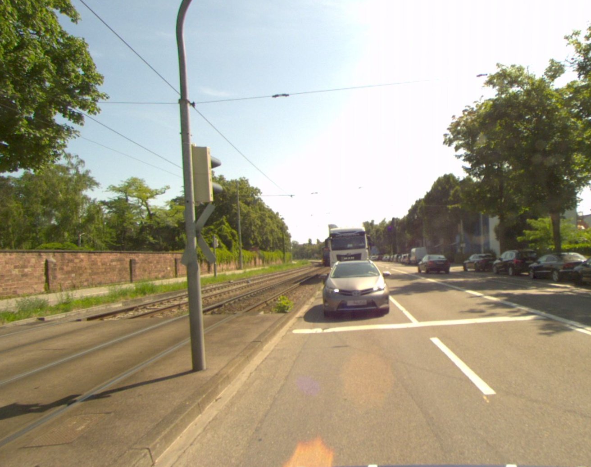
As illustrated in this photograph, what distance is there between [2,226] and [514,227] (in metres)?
54.2

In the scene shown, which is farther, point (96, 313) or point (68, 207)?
point (68, 207)

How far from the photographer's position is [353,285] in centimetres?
1034

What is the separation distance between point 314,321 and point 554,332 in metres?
5.86

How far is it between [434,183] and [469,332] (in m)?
57.9

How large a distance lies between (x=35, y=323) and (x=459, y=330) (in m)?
11.1

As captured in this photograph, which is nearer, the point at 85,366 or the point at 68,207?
the point at 85,366

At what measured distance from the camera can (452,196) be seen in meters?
57.6

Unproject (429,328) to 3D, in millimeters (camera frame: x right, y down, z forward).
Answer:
(3011, 2083, 8501)

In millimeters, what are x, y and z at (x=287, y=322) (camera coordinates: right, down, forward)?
(-82, 2212, 10274)

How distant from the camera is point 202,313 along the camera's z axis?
1432 centimetres

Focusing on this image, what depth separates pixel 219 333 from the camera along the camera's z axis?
9.16 metres

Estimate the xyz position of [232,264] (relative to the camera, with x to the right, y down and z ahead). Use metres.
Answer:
(-6.99, 3.97, 52.90)

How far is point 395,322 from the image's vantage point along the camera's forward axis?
952 cm

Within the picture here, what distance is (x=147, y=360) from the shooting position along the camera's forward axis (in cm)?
718

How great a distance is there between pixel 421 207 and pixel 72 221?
51.1 metres

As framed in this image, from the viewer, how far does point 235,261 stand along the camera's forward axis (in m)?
54.5

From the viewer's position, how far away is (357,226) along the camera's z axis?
2615 centimetres

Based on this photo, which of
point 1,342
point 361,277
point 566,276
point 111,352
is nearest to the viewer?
point 111,352

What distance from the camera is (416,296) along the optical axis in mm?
14460

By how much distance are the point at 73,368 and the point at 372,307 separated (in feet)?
20.7

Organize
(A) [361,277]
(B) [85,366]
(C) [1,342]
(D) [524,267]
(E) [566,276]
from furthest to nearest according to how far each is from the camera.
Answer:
(D) [524,267], (E) [566,276], (A) [361,277], (C) [1,342], (B) [85,366]
